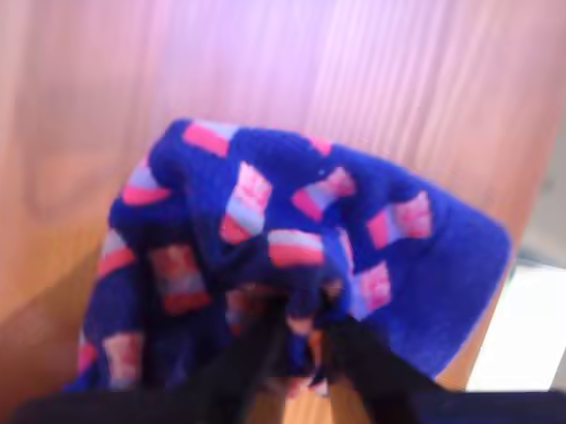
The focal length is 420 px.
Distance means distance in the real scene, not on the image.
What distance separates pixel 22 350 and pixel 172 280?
0.069 meters

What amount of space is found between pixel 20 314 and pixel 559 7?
0.207m

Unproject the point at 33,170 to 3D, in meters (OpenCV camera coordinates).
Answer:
(-0.078, -0.013, 0.135)

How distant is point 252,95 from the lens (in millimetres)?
137

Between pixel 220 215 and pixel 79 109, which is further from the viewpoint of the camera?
pixel 79 109

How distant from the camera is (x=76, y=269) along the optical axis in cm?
14.1

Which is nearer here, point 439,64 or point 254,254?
point 254,254

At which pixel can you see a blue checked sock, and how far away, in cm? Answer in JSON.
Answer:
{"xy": [267, 231], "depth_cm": 10.6}

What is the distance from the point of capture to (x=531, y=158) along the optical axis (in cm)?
14.9

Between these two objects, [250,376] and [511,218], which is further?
[511,218]

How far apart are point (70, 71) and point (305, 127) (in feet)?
0.242

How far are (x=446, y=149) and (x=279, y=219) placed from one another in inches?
2.85

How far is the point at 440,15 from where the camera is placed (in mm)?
139

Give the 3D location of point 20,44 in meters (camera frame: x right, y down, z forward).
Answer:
(-0.078, -0.050, 0.129)

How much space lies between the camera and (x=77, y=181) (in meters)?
0.137

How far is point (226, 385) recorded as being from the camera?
81 mm

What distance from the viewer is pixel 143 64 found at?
0.133 meters

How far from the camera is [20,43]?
12.9cm
